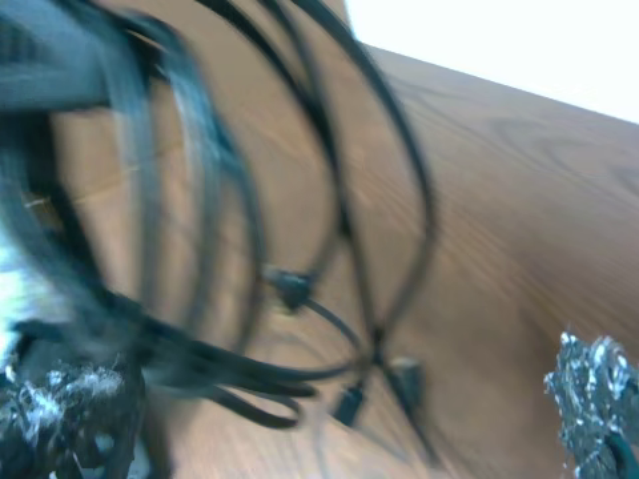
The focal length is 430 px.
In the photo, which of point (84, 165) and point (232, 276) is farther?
point (84, 165)

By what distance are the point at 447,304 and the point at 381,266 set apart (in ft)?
0.325

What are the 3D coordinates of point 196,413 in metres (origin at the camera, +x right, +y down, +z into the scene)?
(-0.135, 0.191, 0.481)

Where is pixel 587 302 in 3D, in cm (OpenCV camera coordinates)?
(27.6, 6.5, 43.1)

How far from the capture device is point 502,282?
47.6 cm

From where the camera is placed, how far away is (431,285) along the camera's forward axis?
0.501 metres

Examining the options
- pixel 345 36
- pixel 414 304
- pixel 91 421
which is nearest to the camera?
pixel 91 421

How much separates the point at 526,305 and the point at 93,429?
0.452m

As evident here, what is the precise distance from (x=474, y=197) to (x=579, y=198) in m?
0.127

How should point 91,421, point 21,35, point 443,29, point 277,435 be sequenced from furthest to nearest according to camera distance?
1. point 443,29
2. point 277,435
3. point 21,35
4. point 91,421

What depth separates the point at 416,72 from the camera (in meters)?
0.851

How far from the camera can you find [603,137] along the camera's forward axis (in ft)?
1.910

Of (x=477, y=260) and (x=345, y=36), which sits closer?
(x=477, y=260)

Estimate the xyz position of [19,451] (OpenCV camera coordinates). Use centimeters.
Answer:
(-4.3, 3.1, 6.4)

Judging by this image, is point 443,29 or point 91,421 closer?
point 91,421

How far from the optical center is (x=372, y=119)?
78.1cm

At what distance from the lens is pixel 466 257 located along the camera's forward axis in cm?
51.3

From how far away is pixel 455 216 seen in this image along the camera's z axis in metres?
0.563

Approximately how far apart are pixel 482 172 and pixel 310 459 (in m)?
0.435

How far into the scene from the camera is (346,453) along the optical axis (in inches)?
15.89

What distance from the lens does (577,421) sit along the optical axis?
8.6 cm

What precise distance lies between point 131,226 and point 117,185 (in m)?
0.163

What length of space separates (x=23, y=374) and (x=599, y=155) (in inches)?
27.61
